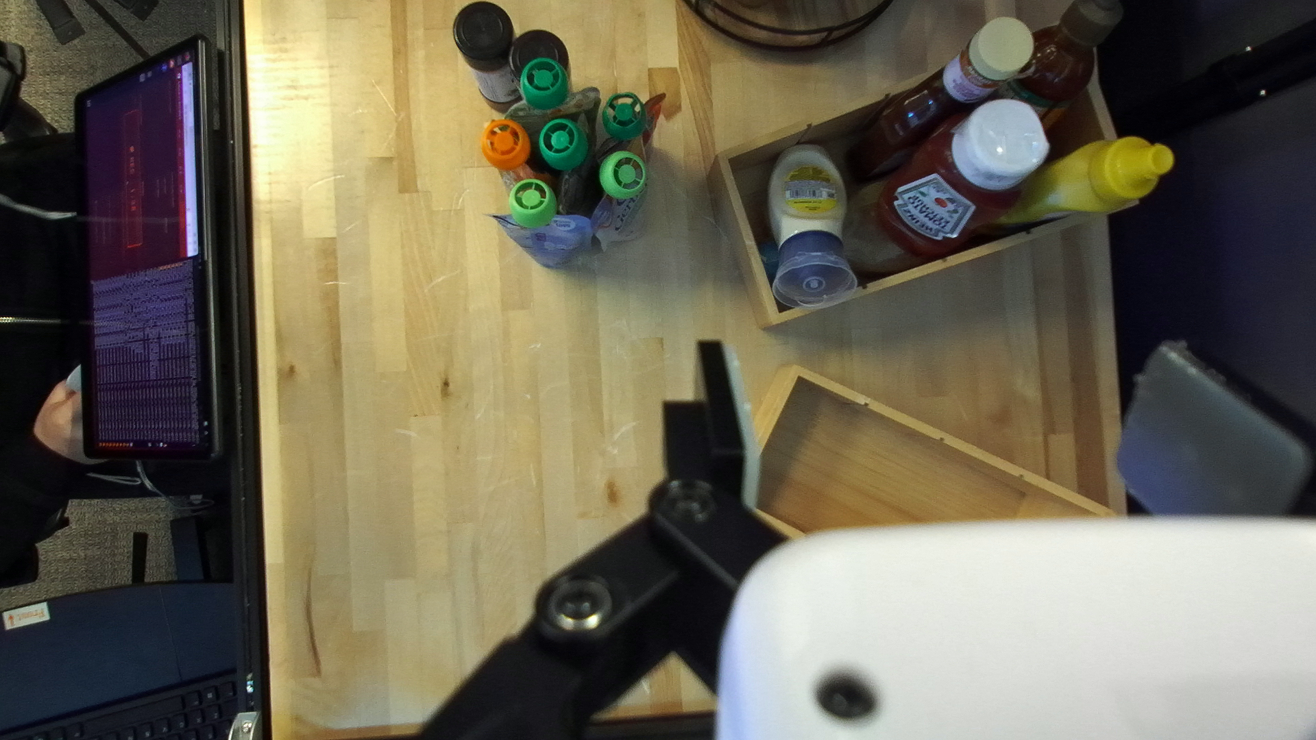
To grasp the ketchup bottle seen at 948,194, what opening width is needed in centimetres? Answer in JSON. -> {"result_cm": 7.2}
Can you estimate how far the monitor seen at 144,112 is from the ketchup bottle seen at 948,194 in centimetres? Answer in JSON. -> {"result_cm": 68.7}
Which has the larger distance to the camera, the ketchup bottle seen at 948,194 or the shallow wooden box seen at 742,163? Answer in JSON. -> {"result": "shallow wooden box"}
